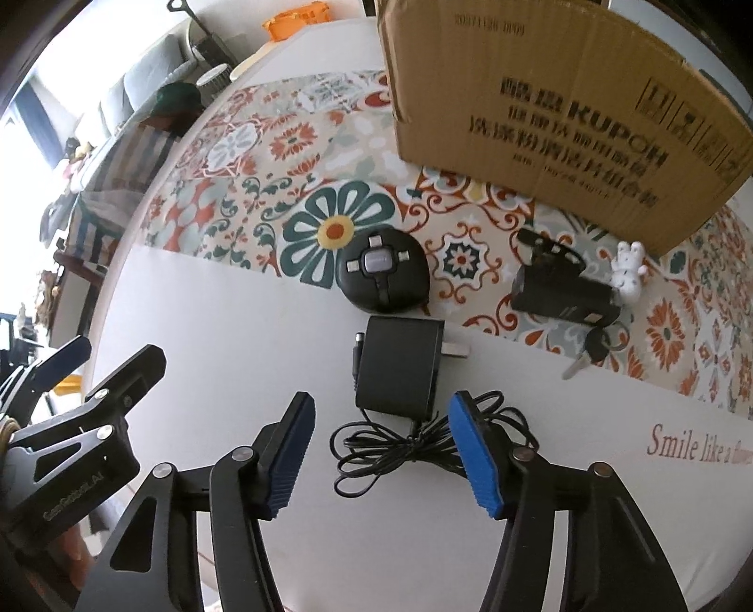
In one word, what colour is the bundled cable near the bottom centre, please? Black
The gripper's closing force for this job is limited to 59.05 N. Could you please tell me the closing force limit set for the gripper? The gripper's closing force is limited to 59.05 N.
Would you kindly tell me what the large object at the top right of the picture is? It is a cardboard box with printed writing on it.
i wonder if the black power adapter located at x=400, y=367 is wider than 6 cm Nope.
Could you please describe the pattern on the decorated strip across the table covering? Floral, tile-like motifs
